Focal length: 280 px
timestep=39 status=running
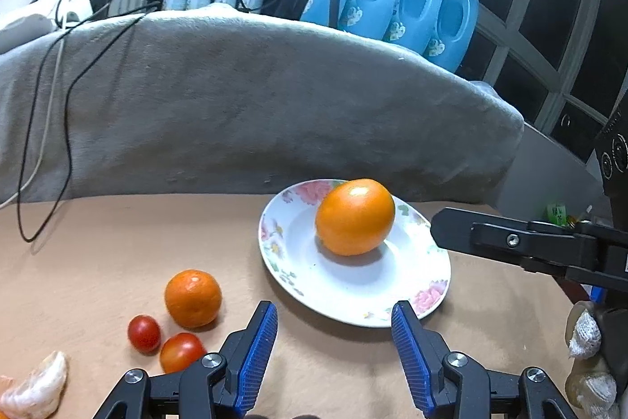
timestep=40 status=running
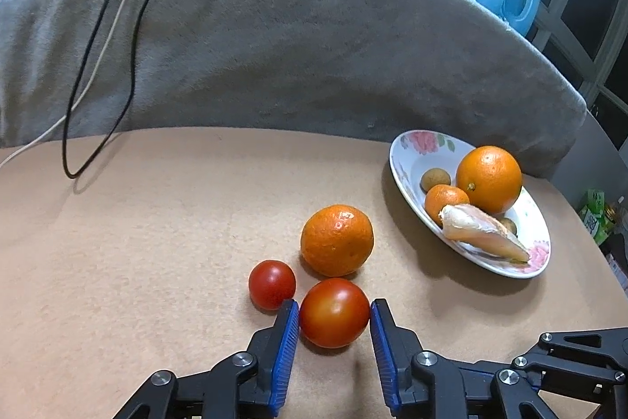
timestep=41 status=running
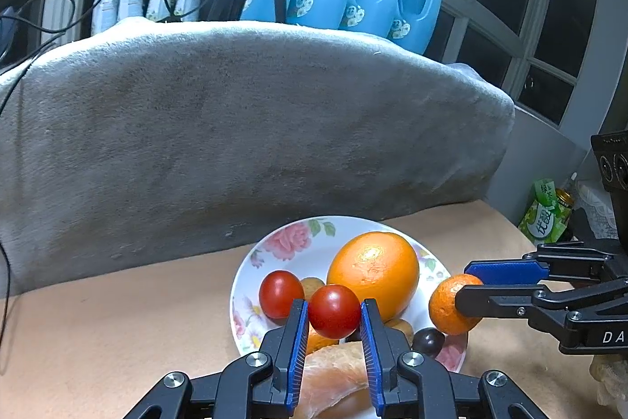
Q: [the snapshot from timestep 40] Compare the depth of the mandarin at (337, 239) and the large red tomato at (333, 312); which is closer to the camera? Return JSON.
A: {"answer": "large red tomato"}
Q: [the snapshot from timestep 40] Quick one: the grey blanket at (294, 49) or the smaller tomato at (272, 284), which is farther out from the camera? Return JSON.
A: {"answer": "grey blanket"}
